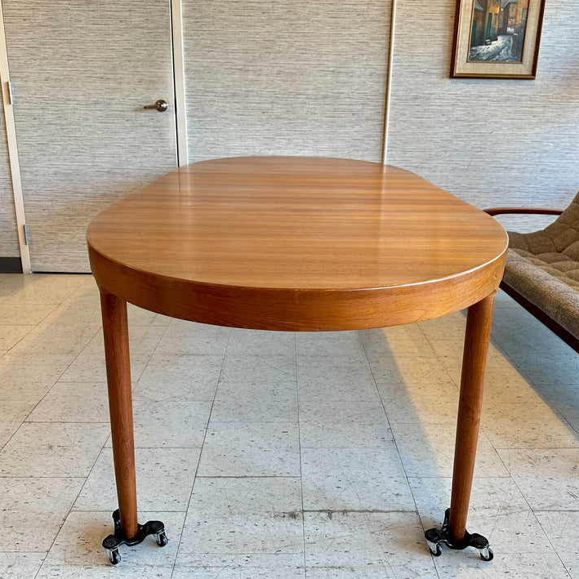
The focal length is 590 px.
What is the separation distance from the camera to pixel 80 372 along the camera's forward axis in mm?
2522

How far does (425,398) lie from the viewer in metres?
2.34

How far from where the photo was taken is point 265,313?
1091 mm

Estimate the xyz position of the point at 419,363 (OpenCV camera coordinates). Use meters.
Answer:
(0.59, 0.34, 2.67)

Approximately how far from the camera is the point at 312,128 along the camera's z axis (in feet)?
12.0

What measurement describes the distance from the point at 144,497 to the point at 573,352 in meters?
2.10

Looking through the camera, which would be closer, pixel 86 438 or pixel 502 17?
pixel 86 438

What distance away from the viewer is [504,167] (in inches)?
147

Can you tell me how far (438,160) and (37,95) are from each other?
2522mm

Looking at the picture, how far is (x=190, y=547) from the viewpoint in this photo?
1.55 m

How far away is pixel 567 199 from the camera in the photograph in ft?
12.4

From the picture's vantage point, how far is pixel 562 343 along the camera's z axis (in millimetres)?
2907

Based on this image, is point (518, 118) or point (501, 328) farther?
point (518, 118)

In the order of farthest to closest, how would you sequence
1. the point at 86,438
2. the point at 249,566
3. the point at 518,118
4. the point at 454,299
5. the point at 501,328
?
the point at 518,118 → the point at 501,328 → the point at 86,438 → the point at 249,566 → the point at 454,299

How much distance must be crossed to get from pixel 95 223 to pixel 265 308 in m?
0.68

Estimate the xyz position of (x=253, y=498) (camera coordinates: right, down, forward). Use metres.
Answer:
(-0.11, 0.61, 1.74)

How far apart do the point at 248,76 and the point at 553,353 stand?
2333 millimetres

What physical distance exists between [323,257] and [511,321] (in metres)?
2.24

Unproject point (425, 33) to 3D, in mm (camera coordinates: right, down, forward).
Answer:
(815, -1537, 3493)

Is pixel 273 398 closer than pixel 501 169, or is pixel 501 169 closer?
pixel 273 398

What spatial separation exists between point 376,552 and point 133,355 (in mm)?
1545

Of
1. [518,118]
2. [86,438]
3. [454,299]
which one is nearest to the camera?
[454,299]

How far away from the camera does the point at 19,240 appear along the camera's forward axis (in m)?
3.86
